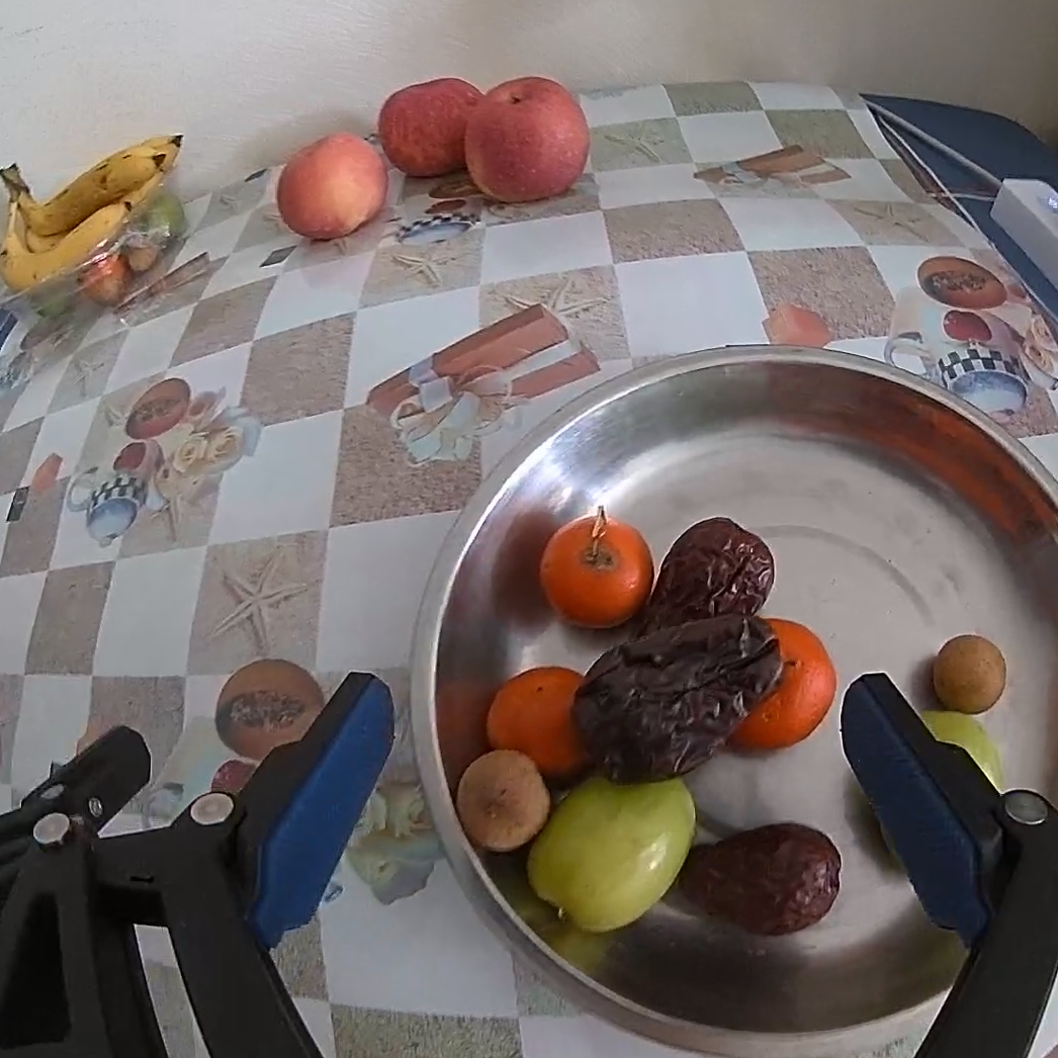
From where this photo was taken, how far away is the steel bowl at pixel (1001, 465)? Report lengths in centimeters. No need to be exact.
~19 cm.
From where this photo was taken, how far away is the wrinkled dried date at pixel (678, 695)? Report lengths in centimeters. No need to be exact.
~14 cm.
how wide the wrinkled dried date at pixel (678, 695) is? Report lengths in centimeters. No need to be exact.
~3 cm.
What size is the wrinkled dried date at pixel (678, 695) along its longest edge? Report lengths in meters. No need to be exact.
~0.05 m.
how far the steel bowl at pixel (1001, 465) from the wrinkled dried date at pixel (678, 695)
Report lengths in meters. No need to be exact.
~0.15 m.
